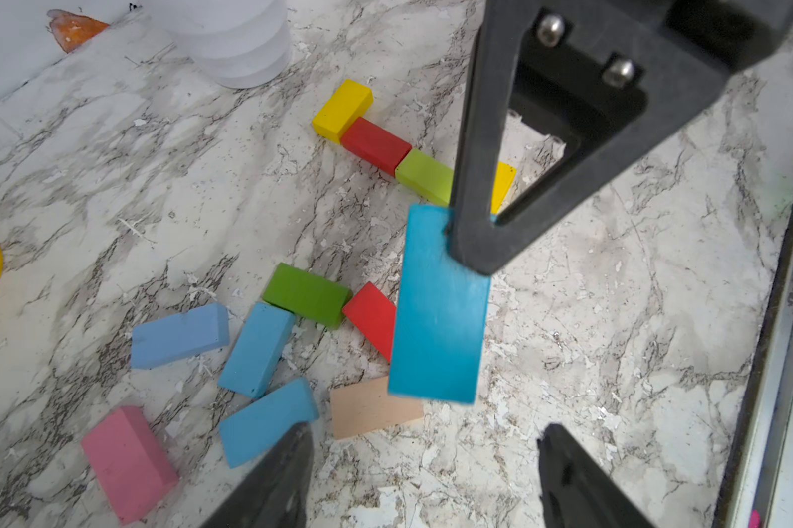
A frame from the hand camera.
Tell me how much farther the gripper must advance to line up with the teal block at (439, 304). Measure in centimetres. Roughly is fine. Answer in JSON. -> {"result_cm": 2}
